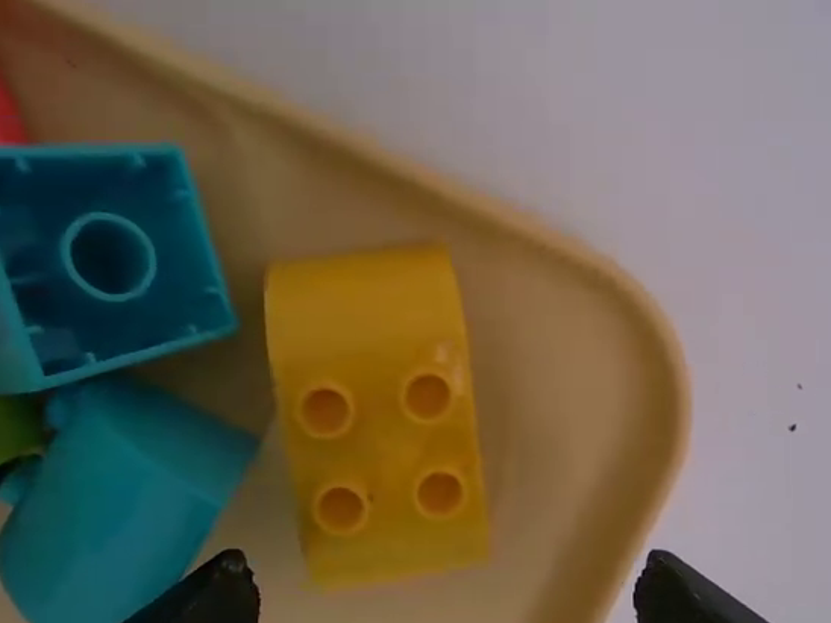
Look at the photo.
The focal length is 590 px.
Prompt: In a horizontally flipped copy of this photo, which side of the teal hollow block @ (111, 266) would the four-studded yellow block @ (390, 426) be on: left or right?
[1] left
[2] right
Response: 1

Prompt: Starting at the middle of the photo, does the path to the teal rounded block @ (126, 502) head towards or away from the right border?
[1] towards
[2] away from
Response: 2

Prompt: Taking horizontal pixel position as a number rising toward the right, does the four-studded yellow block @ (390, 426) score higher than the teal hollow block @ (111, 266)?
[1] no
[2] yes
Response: 2

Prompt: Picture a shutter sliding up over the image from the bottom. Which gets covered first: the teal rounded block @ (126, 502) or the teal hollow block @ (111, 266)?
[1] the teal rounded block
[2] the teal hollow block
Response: 1

